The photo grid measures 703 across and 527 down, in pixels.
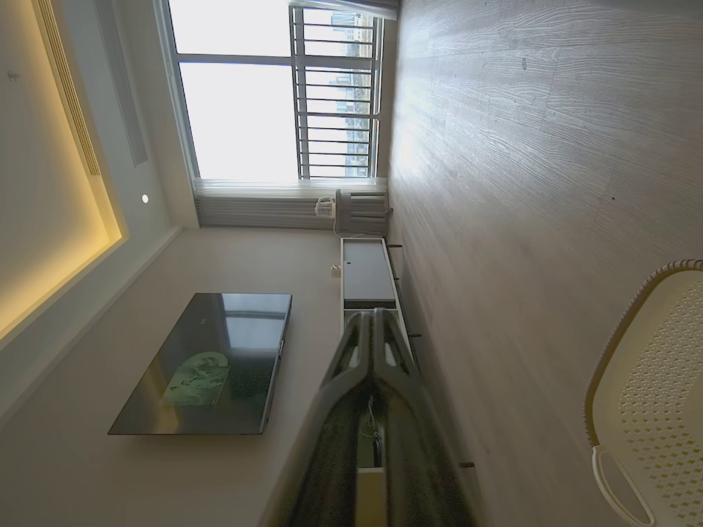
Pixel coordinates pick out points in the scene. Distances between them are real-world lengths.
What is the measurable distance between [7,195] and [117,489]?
2023 millimetres

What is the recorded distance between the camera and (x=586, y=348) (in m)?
0.699

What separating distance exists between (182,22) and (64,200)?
1.955m

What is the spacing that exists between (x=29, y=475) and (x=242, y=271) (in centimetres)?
171.6

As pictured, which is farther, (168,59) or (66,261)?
(168,59)

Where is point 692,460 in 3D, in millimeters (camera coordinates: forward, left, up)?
(414, -429, -249)

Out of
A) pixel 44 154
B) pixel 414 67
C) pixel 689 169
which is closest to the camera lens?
pixel 689 169

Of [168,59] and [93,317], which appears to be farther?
[168,59]

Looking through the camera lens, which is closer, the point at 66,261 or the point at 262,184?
the point at 66,261

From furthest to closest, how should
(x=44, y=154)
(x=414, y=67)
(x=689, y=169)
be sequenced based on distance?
1. (x=44, y=154)
2. (x=414, y=67)
3. (x=689, y=169)

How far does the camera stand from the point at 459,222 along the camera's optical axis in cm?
145.8

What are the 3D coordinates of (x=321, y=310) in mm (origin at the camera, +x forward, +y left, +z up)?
(2416, 200, -314)

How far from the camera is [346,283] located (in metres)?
2.132

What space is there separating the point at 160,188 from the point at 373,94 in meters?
2.348

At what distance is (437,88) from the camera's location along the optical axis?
5.721 feet

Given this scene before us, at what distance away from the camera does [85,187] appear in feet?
9.702

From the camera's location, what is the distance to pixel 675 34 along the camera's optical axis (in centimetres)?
47.2

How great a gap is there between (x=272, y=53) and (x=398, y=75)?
4.374 ft

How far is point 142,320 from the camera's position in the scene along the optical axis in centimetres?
249.7

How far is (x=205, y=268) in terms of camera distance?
3.034 m

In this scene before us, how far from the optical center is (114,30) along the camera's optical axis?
3.109 meters

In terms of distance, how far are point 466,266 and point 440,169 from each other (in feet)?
1.869

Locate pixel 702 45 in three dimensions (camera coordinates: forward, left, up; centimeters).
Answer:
(43.4, -47.2, 29.4)
